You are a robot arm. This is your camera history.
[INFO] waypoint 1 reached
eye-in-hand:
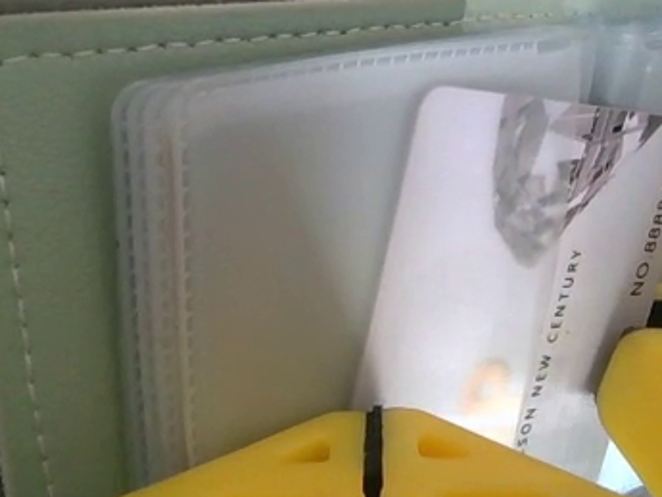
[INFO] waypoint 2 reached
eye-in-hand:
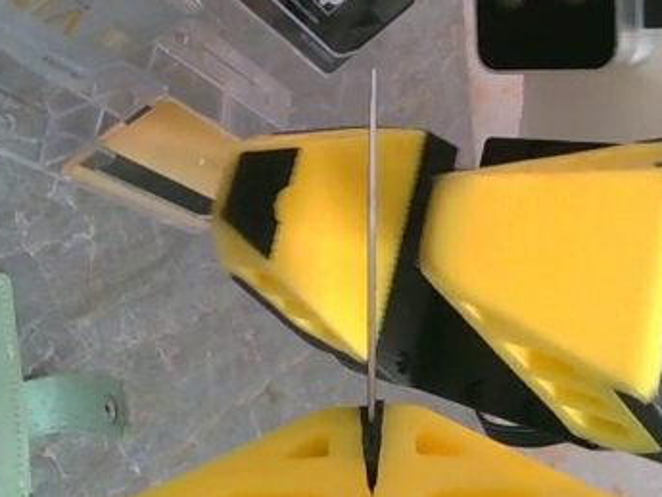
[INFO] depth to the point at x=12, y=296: 29 cm.
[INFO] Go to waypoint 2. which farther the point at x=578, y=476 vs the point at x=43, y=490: The point at x=578, y=476.
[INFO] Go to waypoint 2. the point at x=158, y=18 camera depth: 27 cm.
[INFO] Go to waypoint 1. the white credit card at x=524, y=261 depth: 10 cm.
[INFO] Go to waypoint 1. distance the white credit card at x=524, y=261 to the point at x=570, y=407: 3 cm.
